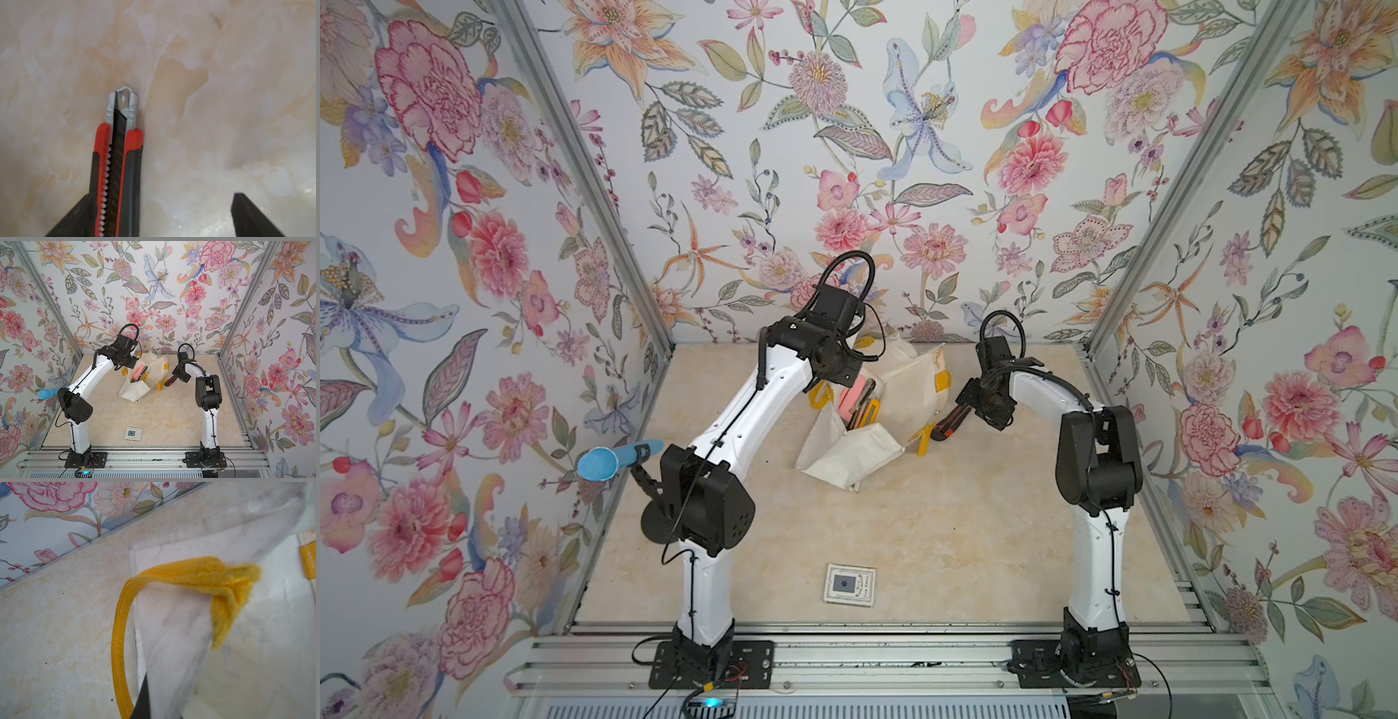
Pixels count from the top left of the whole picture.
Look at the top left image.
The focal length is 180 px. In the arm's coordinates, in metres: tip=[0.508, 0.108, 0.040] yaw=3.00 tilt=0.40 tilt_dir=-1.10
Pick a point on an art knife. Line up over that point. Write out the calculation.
Art knife: at (119, 173)
Where the gripper would land: (174, 182)
Offset right in the image: about -0.034 m
Offset up in the image: about 0.005 m
Image right, in the arm's axes = (cos(yaw), sin(yaw)) = (cos(3.00), sin(3.00)) = (-0.990, 0.141)
Image up, in the arm's axes = (-sin(yaw), cos(yaw)) = (-0.141, -0.990)
Move = offset right * image right + offset up * image up = -0.034 * (-0.990, 0.141) + 0.005 * (-0.141, -0.990) = (0.033, -0.010) m
Target = tip + move = (0.508, 0.108) + (0.033, -0.010) = (0.541, 0.098) m
Distance to move = sqrt(0.033^2 + (-0.010)^2) = 0.034 m
Already lined up (within 0.02 m)? 0.034 >= 0.02, so no
